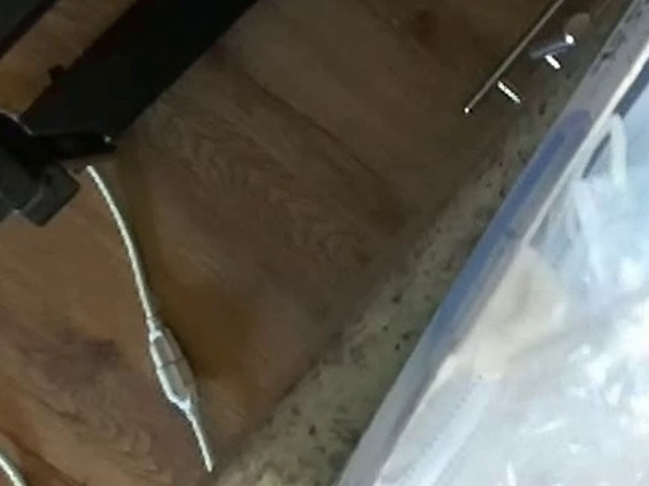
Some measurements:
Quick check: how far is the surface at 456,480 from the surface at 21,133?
~0.274 metres.

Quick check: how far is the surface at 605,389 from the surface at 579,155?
~0.051 metres.

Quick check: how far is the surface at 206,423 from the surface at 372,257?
~0.235 metres.

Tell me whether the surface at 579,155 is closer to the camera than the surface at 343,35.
Yep.

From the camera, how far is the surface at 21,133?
~0.458 metres.

